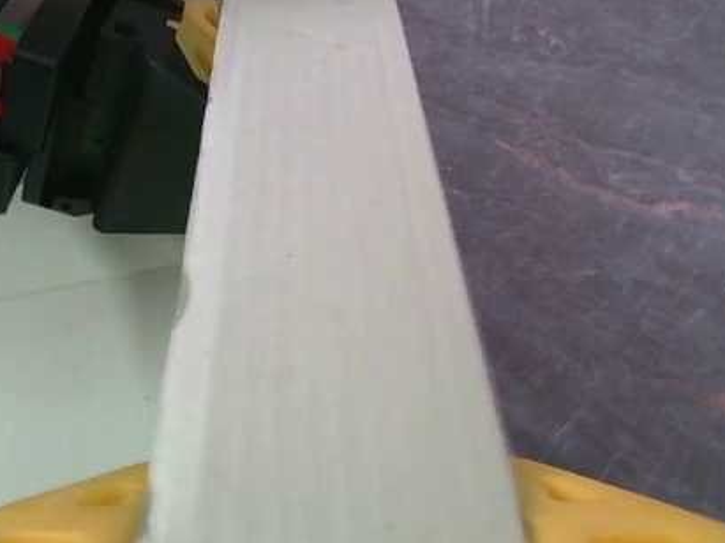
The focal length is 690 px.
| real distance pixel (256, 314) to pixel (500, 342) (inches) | 9.5 |
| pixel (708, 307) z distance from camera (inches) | 12.5 |
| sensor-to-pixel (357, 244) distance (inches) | 3.8 |
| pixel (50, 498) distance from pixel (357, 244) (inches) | 1.9 |
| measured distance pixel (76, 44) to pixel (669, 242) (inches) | 11.5 |
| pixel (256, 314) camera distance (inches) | 3.3 |
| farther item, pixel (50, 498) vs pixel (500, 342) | pixel (500, 342) |
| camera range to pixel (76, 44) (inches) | 5.8 |
